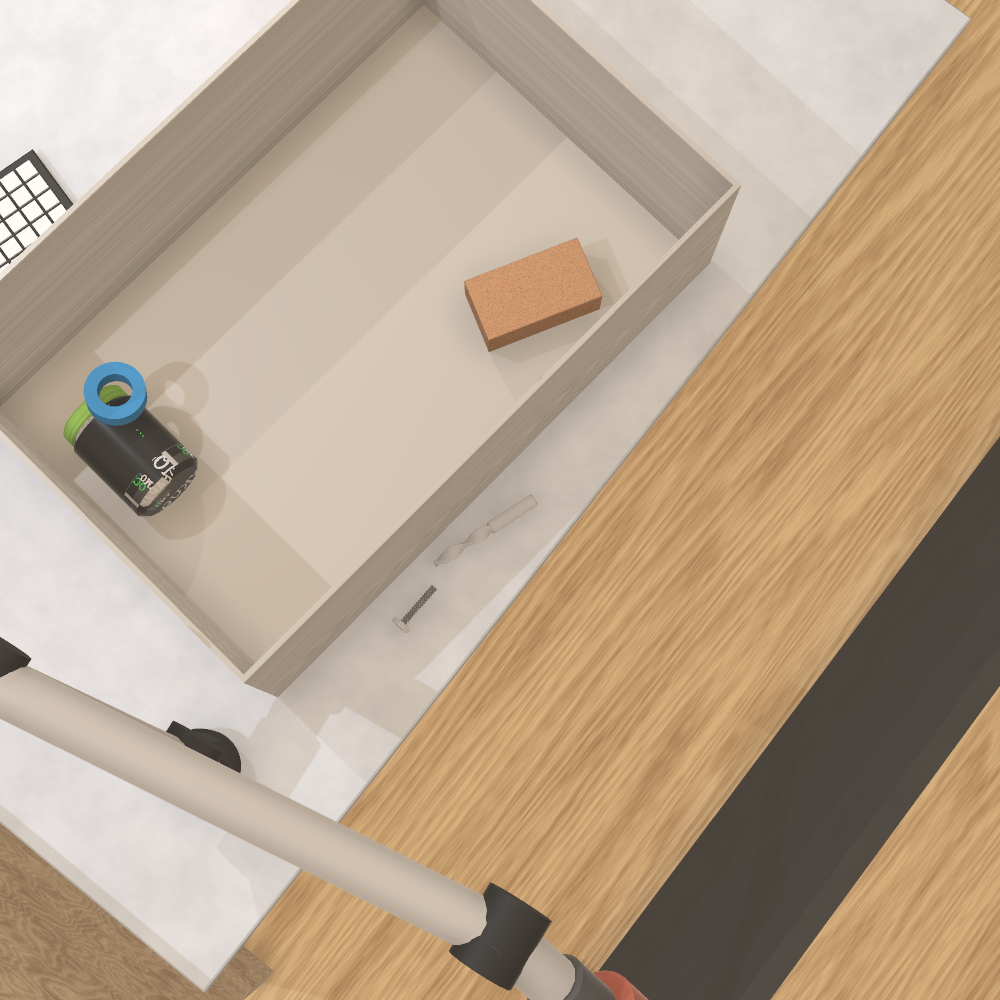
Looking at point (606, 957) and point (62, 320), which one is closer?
point (62, 320)

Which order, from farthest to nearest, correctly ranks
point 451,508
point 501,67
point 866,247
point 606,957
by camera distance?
point 866,247 > point 606,957 > point 501,67 > point 451,508

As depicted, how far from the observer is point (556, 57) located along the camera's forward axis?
154.5 centimetres

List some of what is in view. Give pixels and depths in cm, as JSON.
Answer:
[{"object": "box", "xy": [533, 294], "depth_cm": 161.7}]

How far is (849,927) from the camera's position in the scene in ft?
7.551

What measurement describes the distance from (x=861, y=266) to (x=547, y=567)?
2.098 ft

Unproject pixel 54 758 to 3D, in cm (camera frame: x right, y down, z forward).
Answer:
(-42.1, 24.4, 159.0)

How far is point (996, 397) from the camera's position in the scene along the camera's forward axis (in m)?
2.428

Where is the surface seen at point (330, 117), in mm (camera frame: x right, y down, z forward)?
(-171, -385, 1696)

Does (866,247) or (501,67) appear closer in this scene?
(501,67)

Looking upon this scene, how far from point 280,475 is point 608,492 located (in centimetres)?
85.3

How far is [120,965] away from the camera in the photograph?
1730 mm

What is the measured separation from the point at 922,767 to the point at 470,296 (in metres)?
0.605

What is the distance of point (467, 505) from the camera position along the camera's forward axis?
5.330ft

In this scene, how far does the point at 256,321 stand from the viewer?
1660mm

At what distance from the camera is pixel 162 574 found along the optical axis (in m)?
1.616

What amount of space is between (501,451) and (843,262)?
43.21 inches

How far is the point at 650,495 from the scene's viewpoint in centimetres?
240.3
